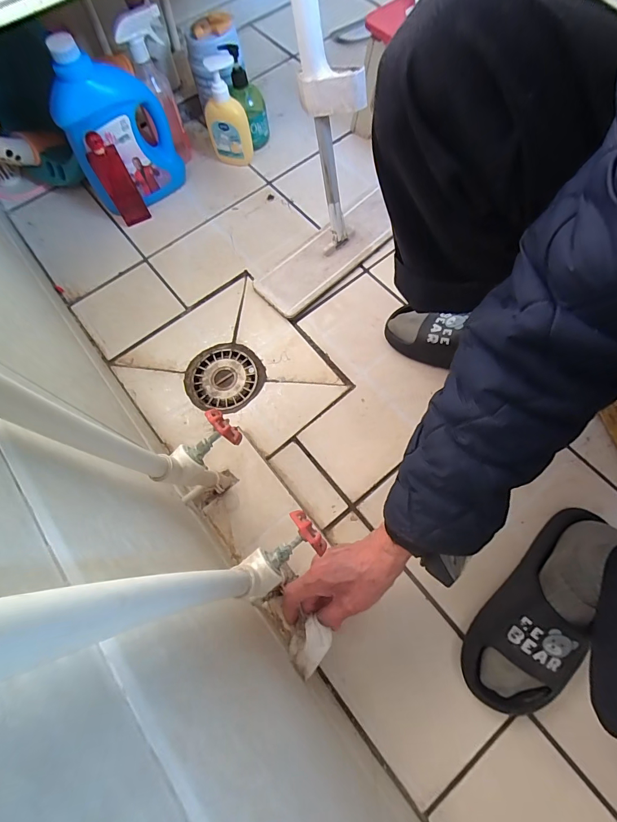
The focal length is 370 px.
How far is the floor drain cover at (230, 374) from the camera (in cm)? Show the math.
Opposite edges: (183, 378), (266, 378)
True span ≈ 14.3 cm
Apparent span = 266 - 183 = 83 px
Depth = focal length × true span / apparent span = 370 × 14.3 / 83 = 63.7 cm
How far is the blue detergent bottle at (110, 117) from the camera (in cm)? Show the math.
Opposite edges: (47, 37), (150, 217)
True span ≈ 36.2 cm
Apparent span = √((150 - 47)² + (217 - 37)²) = 207 px
Depth = focal length × true span / apparent span = 370 × 36.2 / 207 = 64.7 cm
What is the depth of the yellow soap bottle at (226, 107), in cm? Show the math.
Opposite edges: (211, 55), (237, 165)
True span ≈ 22.2 cm
Apparent span = √((237 - 211)² + (165 - 55)²) = 113 px
Depth = focal length × true span / apparent span = 370 × 22.2 / 113 = 72.7 cm
